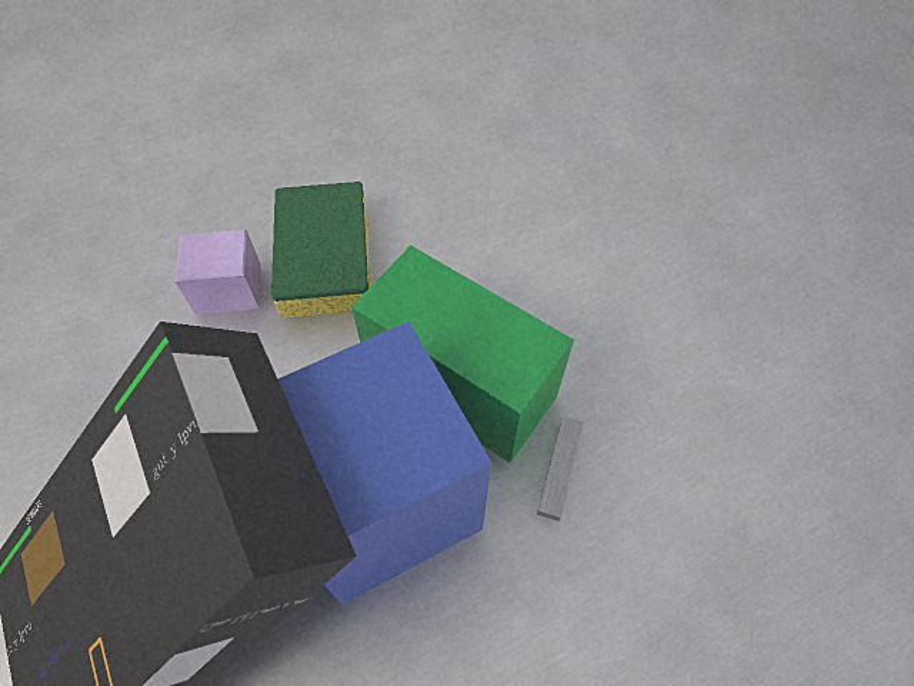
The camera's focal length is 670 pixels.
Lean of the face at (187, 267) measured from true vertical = 90°
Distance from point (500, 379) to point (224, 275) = 0.192 metres
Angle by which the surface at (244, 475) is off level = 47°
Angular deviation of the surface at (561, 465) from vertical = 90°
